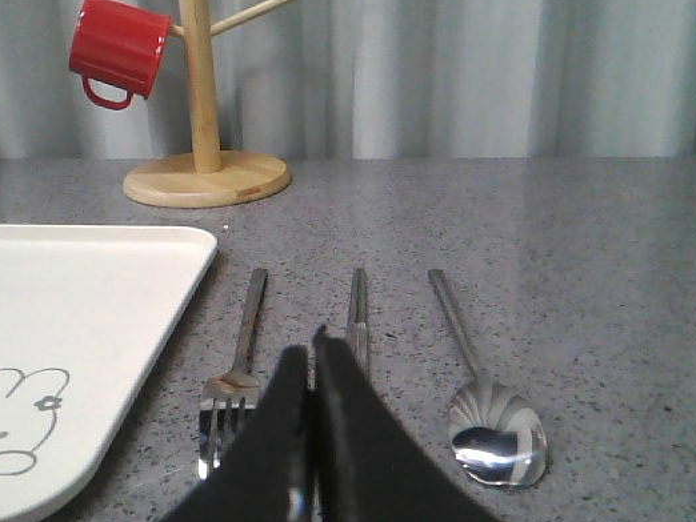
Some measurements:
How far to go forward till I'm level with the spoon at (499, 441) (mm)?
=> 108 mm
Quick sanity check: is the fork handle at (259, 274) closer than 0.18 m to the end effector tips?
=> No
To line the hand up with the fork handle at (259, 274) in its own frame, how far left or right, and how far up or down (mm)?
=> Left by 33 mm, down by 110 mm
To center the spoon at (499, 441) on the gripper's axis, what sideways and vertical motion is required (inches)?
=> Right by 2.8 in, down by 3.9 in
